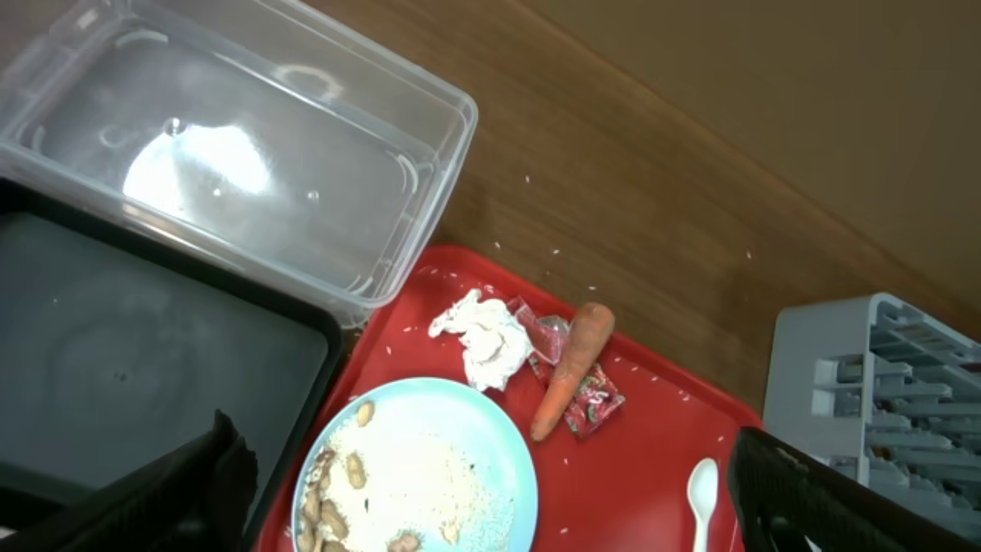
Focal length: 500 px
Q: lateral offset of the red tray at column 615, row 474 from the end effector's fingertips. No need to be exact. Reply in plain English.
11 cm to the right.

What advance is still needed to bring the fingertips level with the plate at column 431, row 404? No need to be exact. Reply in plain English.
I'd say 25 cm.

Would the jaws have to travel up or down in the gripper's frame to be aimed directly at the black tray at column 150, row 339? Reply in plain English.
Move down.

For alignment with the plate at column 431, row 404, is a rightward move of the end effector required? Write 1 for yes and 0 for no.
0

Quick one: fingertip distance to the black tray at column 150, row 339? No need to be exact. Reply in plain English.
I estimate 36 cm.

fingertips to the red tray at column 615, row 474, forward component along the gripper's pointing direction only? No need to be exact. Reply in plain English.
Around 25 cm to go.

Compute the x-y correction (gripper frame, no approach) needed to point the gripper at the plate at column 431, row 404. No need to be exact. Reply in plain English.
Move 5 cm to the left and 20 cm down.

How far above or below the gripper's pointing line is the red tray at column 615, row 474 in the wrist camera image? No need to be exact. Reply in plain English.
About 28 cm down.

